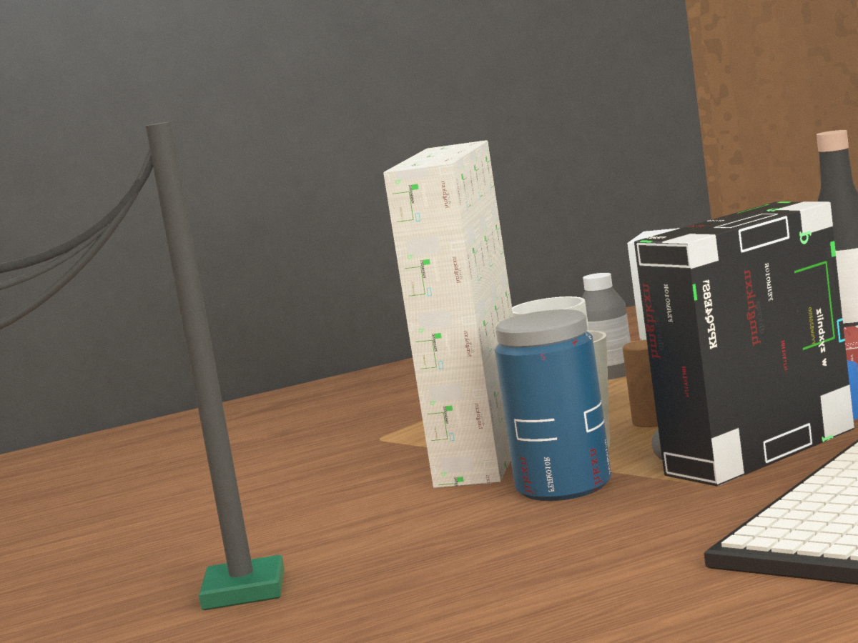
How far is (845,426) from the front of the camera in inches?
53.47

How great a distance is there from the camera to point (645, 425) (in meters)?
1.473

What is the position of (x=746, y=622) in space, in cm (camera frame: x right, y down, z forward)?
(20.1, 19.1, 99.7)

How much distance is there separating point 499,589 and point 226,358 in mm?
821

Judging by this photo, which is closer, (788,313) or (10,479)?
(788,313)

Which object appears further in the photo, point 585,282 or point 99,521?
point 585,282

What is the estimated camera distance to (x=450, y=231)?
1.333m

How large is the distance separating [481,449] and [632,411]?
0.612 ft

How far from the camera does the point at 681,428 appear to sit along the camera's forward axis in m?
1.289

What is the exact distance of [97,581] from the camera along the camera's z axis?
127.5 cm

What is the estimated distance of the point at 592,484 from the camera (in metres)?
1.296

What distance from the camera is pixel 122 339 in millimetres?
1824

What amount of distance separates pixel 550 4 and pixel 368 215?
1.170 ft

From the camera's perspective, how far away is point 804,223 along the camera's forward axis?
1311 millimetres

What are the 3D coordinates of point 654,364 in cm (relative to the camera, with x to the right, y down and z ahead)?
(18.6, 3.6, 129.7)

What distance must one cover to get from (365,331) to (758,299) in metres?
0.738

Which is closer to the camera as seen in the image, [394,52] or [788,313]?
[788,313]
